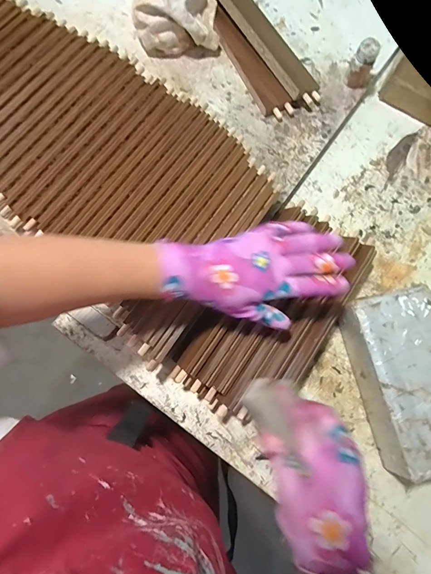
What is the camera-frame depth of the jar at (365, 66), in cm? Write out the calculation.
Edge pixels: (372, 37), (352, 89)
Real span parallel to the image plane: about 8.3 cm
Span in the image = sqrt((372 - 352)^2 + (89 - 37)^2) = 56 px
Focal length: about 320 px
Distance from the camera = focal length * real span / span in the image = 320 * 8.3 / 56 = 47.4 cm
